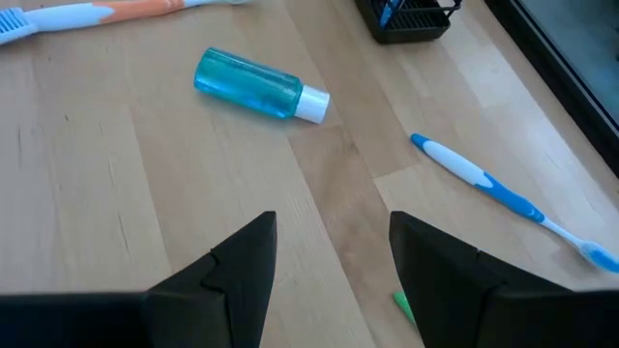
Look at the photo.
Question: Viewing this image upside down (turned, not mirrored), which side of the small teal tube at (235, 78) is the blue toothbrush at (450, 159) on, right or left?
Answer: left

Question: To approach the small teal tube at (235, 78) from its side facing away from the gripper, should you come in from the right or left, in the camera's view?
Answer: left

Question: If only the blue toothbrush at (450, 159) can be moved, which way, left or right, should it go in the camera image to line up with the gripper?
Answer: left

